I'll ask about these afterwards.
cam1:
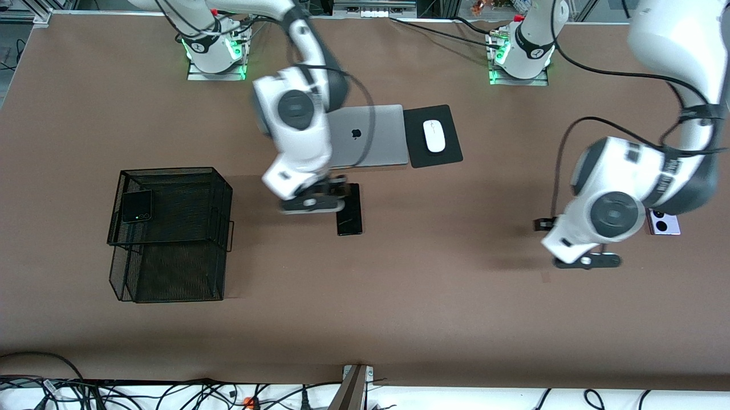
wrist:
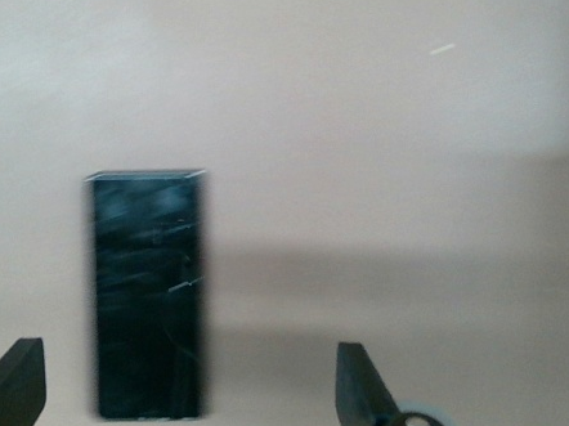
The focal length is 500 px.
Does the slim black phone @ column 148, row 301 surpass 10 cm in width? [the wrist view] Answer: Nope
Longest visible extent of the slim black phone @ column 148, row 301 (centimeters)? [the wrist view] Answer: 16 cm
